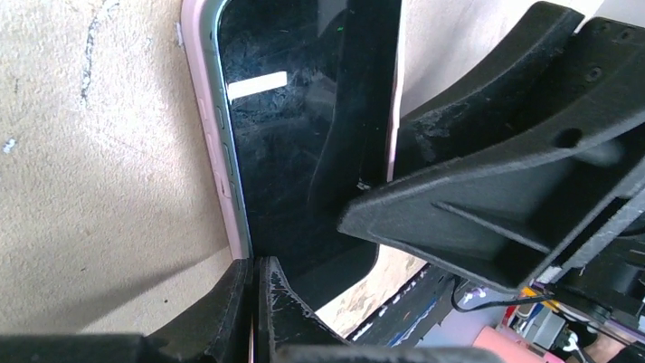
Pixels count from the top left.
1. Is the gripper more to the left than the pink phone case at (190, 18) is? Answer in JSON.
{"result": false}
